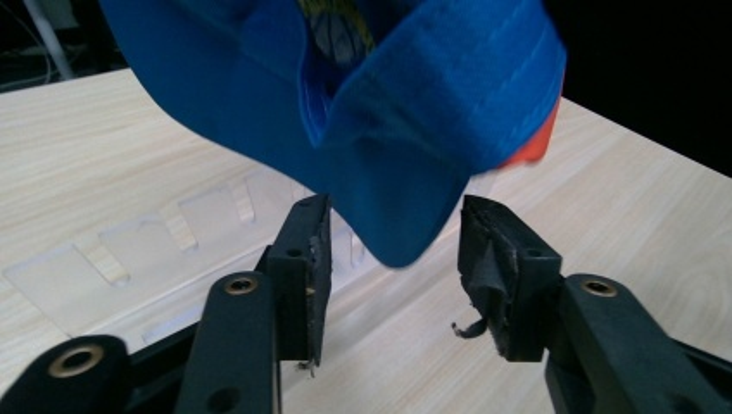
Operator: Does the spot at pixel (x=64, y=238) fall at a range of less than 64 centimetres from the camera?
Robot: Yes
